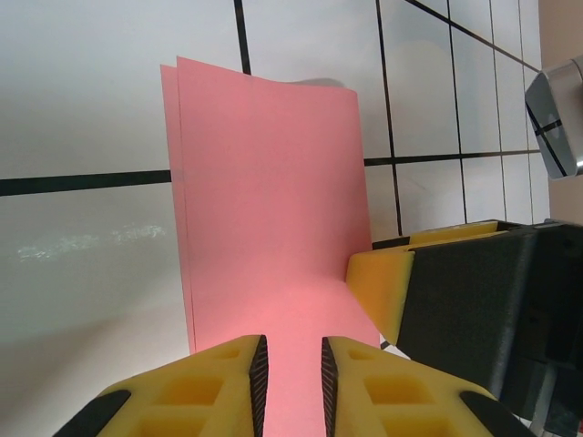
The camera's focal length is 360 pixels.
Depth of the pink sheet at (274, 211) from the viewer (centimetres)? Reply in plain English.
The camera's distance to the pink sheet at (274, 211) comes out to 14.5 cm.
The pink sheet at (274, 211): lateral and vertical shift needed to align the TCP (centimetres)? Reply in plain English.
Aligning the claw with the pink sheet at (274, 211) in the gripper frame takes 0.8 cm left and 1.1 cm up.
